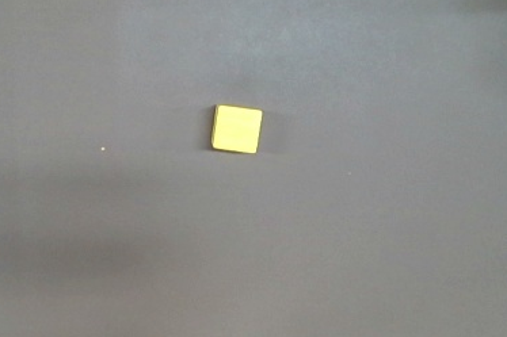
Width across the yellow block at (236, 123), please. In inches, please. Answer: 2.0 inches
